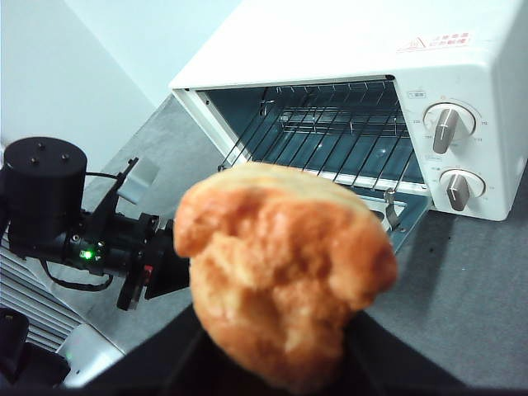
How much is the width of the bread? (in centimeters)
4.6
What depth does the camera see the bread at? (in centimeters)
7.5
